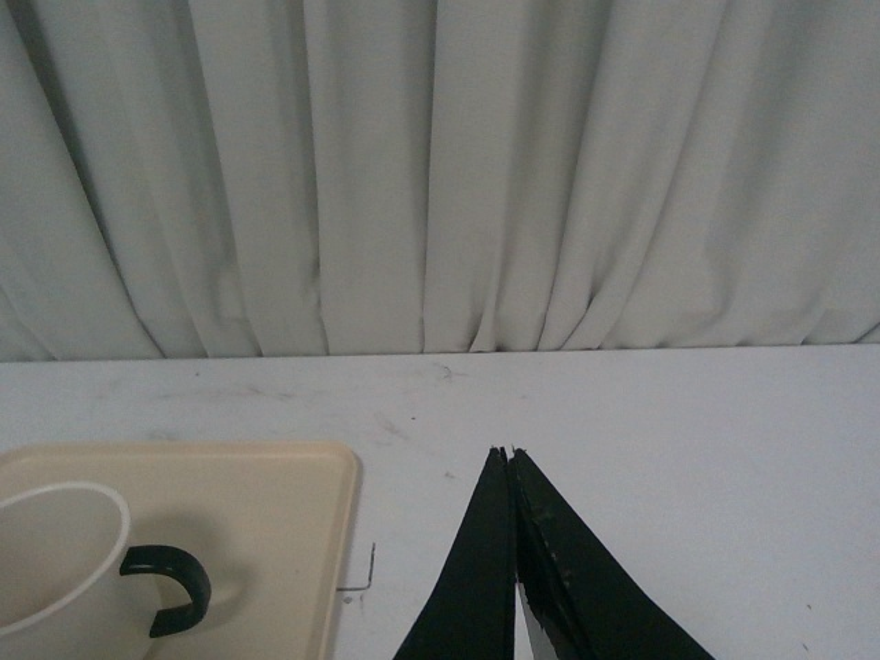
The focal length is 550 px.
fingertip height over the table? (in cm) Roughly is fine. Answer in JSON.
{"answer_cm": 27}
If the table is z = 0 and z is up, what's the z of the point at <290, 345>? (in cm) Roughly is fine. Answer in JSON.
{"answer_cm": 2}
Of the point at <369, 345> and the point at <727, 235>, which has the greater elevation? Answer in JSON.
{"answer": "point at <727, 235>"}
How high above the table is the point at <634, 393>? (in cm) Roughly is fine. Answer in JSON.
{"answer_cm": 0}
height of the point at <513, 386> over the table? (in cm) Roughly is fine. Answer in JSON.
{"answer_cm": 0}
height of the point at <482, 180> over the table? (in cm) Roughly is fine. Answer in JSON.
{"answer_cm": 20}
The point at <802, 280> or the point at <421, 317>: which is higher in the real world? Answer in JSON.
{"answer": "point at <802, 280>"}
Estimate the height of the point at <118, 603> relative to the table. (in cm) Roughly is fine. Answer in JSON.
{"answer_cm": 7}
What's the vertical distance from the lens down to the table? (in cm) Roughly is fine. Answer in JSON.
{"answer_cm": 34}
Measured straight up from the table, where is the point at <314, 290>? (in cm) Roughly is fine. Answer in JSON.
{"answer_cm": 9}
